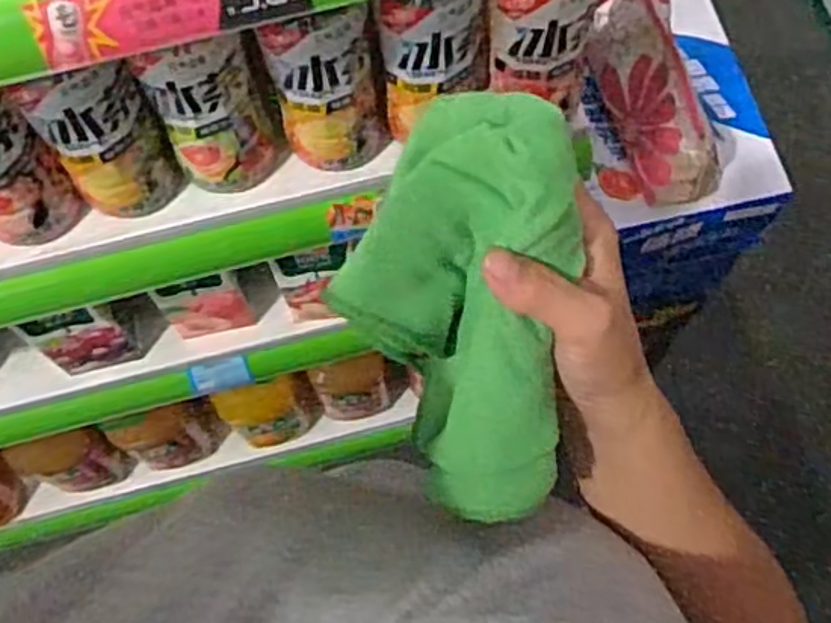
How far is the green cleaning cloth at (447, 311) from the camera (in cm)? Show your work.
Opposite edges: (523, 93), (467, 520)
True span: about 17.6 cm
Apparent span = sqrt((523 - 467)^2 + (520 - 93)^2) = 431 px
Focal length: about 850 px
Depth = focal length * true span / apparent span = 850 * 17.6 / 431 = 34.7 cm
